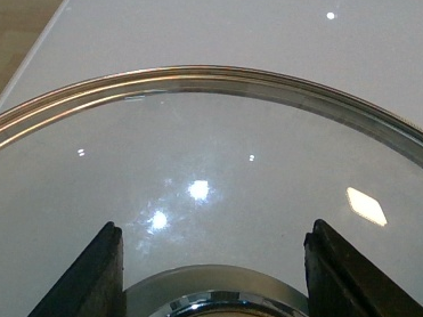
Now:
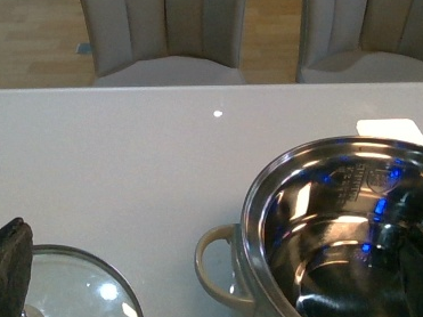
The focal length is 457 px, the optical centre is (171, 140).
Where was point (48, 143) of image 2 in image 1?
[197, 51]
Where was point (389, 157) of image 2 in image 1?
out of view
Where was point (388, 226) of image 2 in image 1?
out of view
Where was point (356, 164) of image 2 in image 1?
out of view
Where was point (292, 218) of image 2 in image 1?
out of view
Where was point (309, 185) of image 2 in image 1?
out of view
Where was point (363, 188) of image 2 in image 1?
out of view
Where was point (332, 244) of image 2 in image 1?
out of view
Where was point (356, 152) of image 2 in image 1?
out of view
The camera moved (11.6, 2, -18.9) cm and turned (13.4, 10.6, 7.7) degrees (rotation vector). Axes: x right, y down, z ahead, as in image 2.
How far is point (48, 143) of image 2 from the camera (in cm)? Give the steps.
Match in image 1: (197, 51)
Lens distortion: small
Without the rotation = (197, 51) rotated by (-13.4, -10.6, -7.7) degrees = (107, 162)
Shift in x = 107 - 48 = 59 px
Pixels from centre = 107 - 171 = -64 px
Depth = (focal length * move right - pixels from centre * move ahead) / shift = (457 * 11.6 - (-64) * (-18.9)) / 59 = (5301.2 - 1209.6) / 59 = 4091.6 / 59 = 69.3 cm
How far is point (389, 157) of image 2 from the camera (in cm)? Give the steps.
Match in image 1: out of view, so can't triangulate
Depth by eye ≈ 40.5 cm
